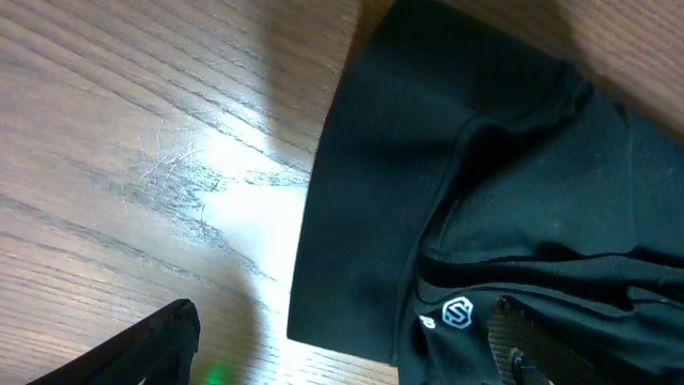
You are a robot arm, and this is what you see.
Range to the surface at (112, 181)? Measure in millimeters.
Close to 163 mm.
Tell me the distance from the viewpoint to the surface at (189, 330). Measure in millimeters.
About 91 mm.
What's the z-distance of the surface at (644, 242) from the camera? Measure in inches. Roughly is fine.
The surface at (644, 242) sits about 6 in away.
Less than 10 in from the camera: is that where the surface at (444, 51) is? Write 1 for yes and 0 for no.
1
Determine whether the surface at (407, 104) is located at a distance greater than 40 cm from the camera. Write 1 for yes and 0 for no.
0
